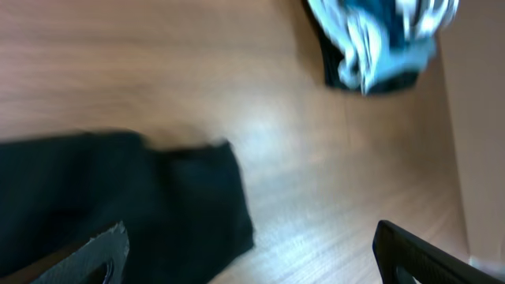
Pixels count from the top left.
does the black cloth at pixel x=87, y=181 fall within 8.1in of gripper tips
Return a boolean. true
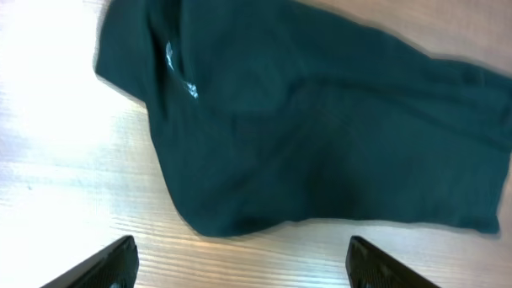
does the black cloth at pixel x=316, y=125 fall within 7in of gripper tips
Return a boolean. false
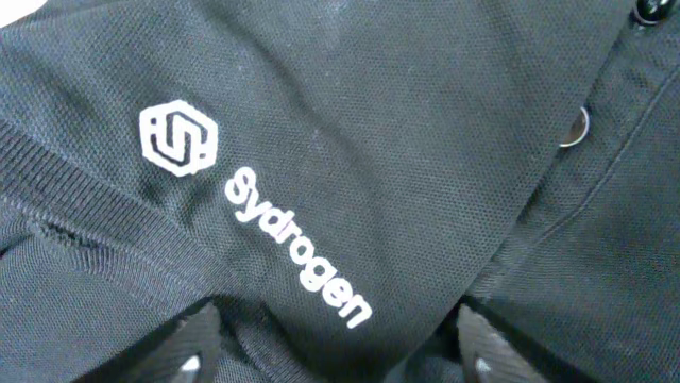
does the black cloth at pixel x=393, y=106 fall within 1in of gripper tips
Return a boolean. false
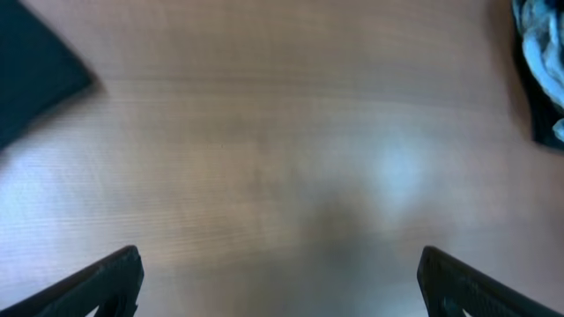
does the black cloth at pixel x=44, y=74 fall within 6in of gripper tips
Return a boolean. false
